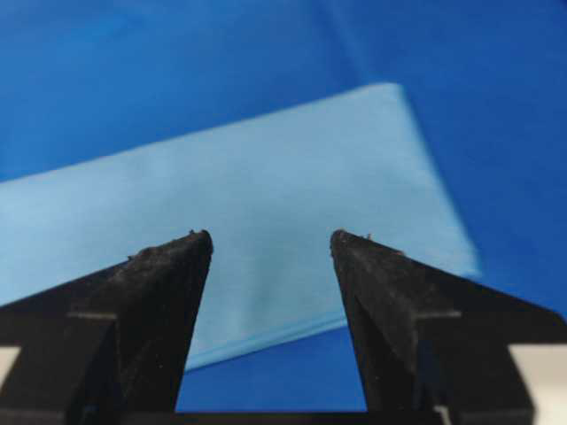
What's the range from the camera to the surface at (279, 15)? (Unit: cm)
I'd say 40.0 cm.
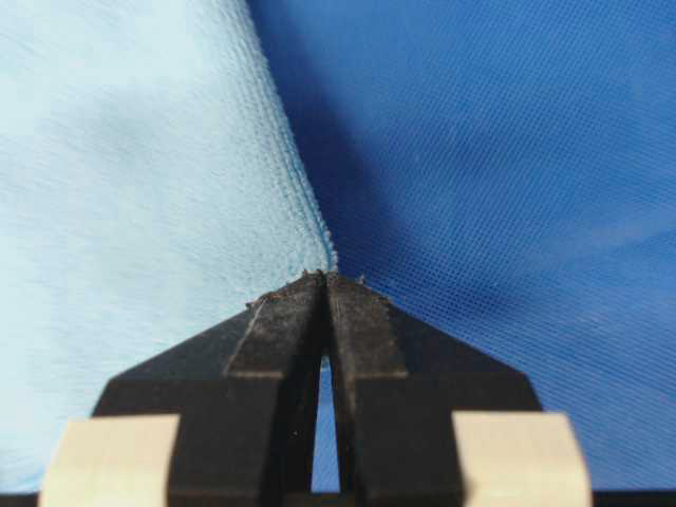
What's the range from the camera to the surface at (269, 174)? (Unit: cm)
I'd say 18.0 cm.
